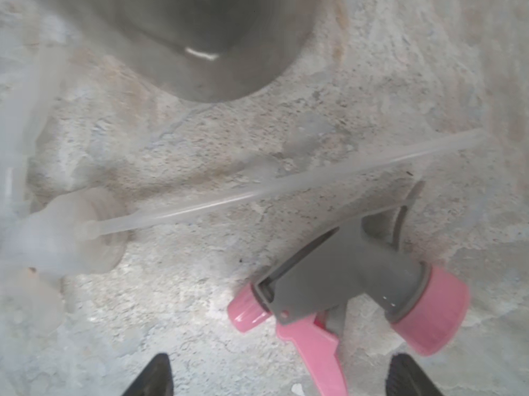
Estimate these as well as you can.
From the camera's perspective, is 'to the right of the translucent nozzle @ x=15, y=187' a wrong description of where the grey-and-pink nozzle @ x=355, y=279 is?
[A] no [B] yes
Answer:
[A] no
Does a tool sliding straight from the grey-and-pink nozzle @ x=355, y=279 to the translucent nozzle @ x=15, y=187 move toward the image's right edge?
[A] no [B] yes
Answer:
[A] no
